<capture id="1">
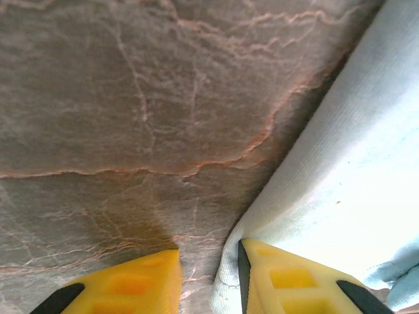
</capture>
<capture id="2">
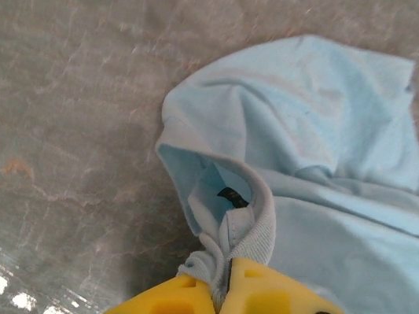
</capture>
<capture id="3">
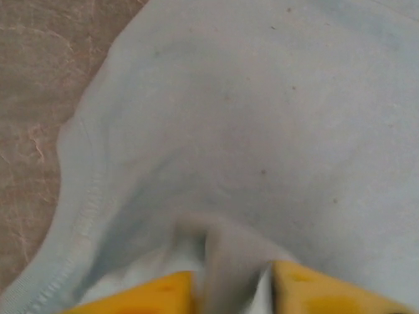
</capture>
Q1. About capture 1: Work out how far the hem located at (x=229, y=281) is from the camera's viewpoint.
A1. 10.3 centimeters

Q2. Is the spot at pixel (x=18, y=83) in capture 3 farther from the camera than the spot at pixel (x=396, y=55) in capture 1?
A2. Yep

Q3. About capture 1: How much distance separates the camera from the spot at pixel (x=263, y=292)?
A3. 6.1 centimeters

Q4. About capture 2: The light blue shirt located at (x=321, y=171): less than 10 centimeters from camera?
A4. Nope

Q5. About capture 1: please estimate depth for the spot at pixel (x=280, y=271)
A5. 7.0 centimeters

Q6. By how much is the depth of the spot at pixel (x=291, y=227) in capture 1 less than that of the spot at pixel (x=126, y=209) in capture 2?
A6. 14.2 centimeters

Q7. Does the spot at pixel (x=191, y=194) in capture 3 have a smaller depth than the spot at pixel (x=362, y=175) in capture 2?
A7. Yep

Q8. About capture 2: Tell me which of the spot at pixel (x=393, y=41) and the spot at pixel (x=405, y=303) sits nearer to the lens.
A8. The spot at pixel (x=405, y=303)

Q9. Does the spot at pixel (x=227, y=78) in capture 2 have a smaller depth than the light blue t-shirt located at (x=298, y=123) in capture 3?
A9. Nope

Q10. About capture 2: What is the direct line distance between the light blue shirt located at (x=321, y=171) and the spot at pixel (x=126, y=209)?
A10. 16.3 centimeters

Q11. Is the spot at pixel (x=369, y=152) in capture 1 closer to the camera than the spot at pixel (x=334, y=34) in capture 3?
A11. Yep

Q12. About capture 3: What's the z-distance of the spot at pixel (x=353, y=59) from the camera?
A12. 20.4 centimeters

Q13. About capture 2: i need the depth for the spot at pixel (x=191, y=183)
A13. 22.1 centimeters

